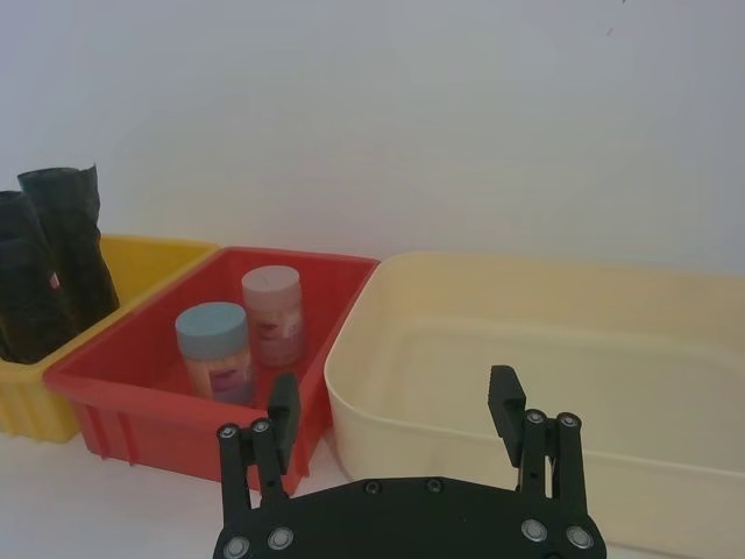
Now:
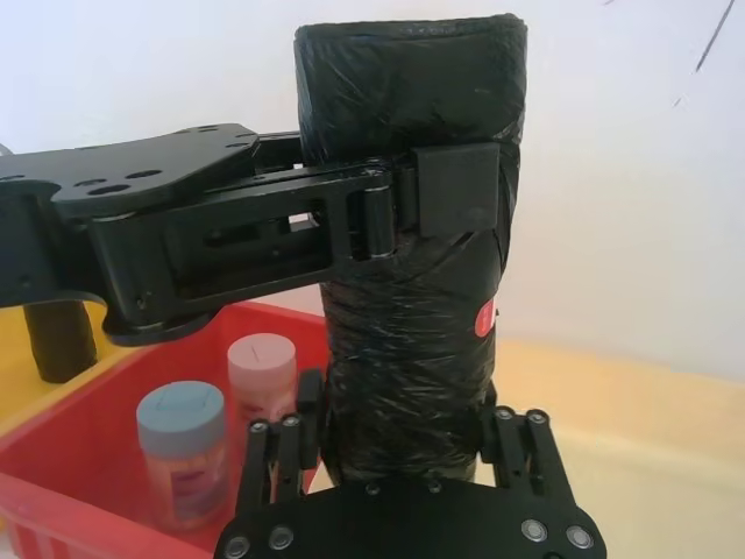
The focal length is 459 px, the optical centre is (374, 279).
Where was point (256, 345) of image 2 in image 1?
[265, 274]
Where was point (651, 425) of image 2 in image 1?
[610, 317]
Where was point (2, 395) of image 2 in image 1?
hidden
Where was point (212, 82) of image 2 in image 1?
[197, 50]
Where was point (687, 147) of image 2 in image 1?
[620, 69]
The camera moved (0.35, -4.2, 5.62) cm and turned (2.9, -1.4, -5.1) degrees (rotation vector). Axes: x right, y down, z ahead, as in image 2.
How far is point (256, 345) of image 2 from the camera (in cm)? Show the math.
In image 1: (265, 274)
Lens distortion: small
Corrected for the turn = (265, 274) rotated by (-2.9, 1.4, 5.1) degrees = (277, 288)
Disparity in y = 288 − 345 = -57 px
Pixels from centre = 288 − 279 = 9 px
Depth = (focal length × move down − pixels from centre × move ahead) ÷ disparity = (459 × (-4.2) − 9 × 5.62) ÷ (-57) = (-1927.8 − 50.58) ÷ (-57) = -1978.38 ÷ (-57) = 34.7 cm
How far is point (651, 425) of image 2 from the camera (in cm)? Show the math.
In image 1: (610, 317)
Lens distortion: small
Corrected for the turn = (610, 317) rotated by (-2.9, 1.4, 5.1) degrees = (621, 363)
Disparity in y = 363 − 425 = -62 px
Pixels from centre = 363 − 279 = 84 px
Depth = (focal length × move down − pixels from centre × move ahead) ÷ disparity = (459 × (-4.2) − 84 × 5.62) ÷ (-62) = (-1927.8 − 472.08) ÷ (-62) = -2399.88 ÷ (-62) = 38.7 cm
